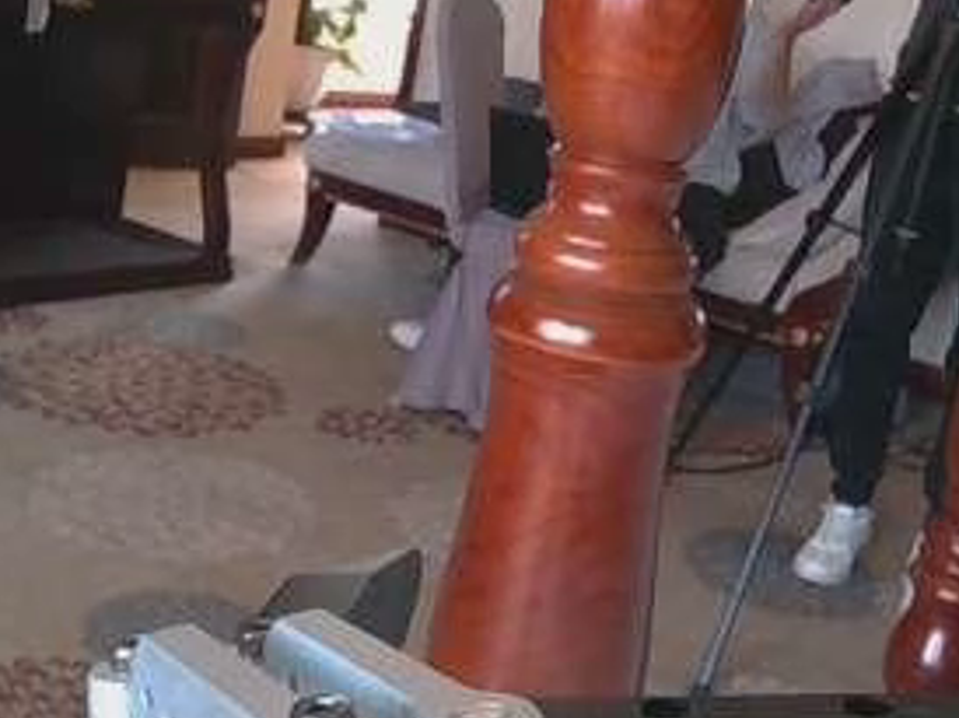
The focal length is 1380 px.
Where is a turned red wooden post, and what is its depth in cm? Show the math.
Position in the image: (544, 590)
Edge pixels: (545, 24), (731, 55)
Apparent size = √((731 - 545)² + (55 - 24)²) = 189 px
True size ≈ 7.1 cm
Depth = focal length · true size / apparent size = 1380 · 7.1 / 189 = 51.8 cm
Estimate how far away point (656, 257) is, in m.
0.545
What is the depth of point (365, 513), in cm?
234.7
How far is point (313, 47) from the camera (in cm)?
573.2
